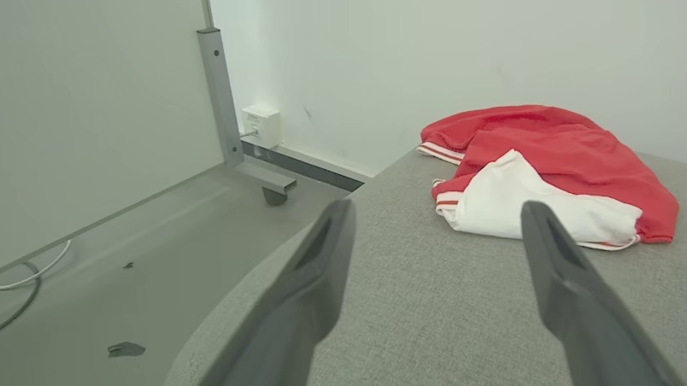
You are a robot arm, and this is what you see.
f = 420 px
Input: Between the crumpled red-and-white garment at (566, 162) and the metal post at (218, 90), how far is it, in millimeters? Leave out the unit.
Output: 780
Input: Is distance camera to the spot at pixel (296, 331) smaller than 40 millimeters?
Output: No
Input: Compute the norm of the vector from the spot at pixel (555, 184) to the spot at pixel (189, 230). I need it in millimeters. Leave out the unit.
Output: 809
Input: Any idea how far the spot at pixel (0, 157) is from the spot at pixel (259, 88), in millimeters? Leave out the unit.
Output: 540
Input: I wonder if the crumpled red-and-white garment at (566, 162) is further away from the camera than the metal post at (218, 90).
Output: No
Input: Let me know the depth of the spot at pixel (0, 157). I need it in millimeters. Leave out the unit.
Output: 707
